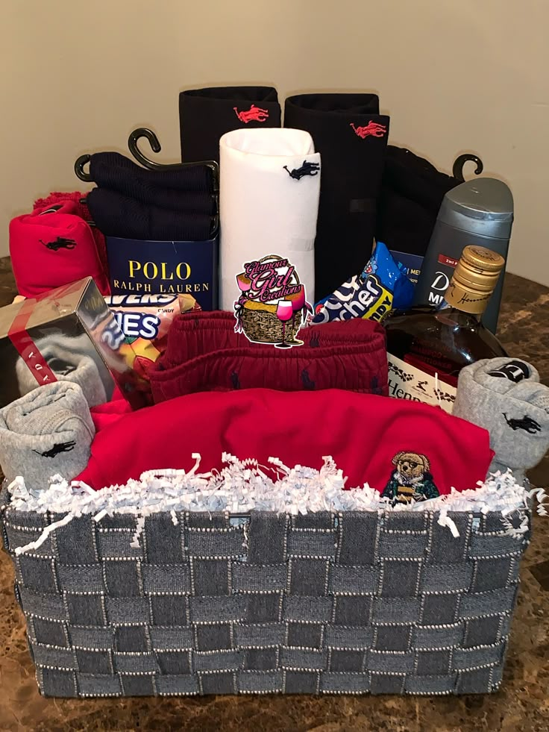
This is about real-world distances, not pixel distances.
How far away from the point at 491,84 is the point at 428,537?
1173 mm

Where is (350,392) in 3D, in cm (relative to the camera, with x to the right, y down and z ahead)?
(6, 2, 53)

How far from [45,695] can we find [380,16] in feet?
4.66

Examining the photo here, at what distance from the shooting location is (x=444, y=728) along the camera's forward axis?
0.52 meters

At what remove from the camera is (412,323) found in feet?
2.25

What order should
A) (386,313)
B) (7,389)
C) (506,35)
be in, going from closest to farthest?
(7,389) < (386,313) < (506,35)

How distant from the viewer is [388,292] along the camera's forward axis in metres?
0.74

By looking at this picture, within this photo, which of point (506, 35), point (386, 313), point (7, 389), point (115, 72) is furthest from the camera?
point (115, 72)

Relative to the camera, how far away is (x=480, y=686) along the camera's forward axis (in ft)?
1.81

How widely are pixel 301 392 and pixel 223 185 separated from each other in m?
0.26

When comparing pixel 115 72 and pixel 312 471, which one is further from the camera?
pixel 115 72

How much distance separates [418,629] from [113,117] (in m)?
1.49

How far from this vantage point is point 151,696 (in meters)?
0.55

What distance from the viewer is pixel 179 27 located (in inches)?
62.4

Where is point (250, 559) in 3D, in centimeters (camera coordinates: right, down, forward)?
(-2, 15, 51)

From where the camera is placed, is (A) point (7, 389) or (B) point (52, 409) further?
(A) point (7, 389)

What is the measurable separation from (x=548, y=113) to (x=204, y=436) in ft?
3.87

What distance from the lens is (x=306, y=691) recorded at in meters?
0.56

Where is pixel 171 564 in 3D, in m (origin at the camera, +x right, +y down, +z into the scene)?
(-0.08, 0.15, 0.51)

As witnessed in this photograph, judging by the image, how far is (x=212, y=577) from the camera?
515mm

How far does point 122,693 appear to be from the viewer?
0.55 meters

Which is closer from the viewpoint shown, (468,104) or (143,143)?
(468,104)

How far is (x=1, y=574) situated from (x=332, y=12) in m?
1.36
